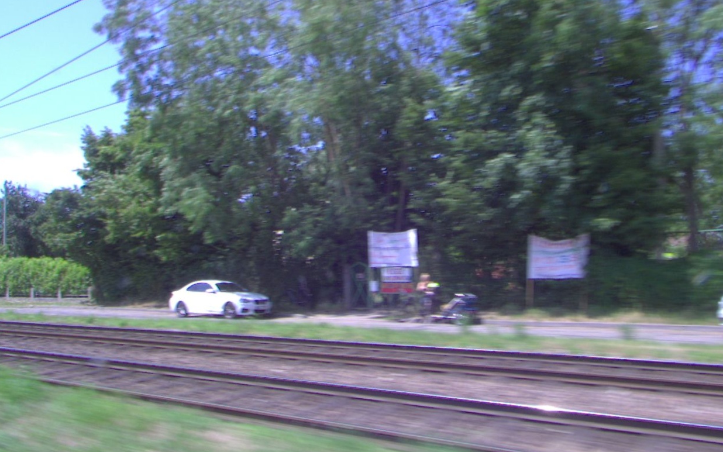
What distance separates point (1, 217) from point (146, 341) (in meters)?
57.4

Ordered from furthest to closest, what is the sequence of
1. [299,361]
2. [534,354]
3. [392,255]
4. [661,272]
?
1. [392,255]
2. [661,272]
3. [299,361]
4. [534,354]

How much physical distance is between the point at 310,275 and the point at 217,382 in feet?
52.1

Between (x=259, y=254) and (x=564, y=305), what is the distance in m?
13.3

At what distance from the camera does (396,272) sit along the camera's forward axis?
72.2ft

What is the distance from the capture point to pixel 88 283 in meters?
33.8

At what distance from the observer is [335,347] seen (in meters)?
11.5

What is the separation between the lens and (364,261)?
23512mm

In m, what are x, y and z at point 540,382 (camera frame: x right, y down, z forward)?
(2.46, 2.06, 7.64)

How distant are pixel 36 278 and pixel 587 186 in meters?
33.7

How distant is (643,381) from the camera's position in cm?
692

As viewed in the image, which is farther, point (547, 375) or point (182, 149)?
point (182, 149)

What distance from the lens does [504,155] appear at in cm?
1715

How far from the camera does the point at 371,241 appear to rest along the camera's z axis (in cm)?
2260

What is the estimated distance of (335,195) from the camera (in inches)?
962

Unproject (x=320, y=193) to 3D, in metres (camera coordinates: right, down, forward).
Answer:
(-1.64, -1.29, 24.18)

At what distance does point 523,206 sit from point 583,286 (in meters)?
3.12

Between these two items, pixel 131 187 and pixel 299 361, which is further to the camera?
pixel 131 187

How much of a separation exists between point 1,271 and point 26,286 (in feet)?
10.3

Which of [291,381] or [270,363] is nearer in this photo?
[291,381]

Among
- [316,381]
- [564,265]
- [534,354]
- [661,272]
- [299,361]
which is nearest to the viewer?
[316,381]

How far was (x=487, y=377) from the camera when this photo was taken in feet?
26.3

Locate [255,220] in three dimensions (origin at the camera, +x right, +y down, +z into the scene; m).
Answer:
(-4.54, -0.22, 25.11)
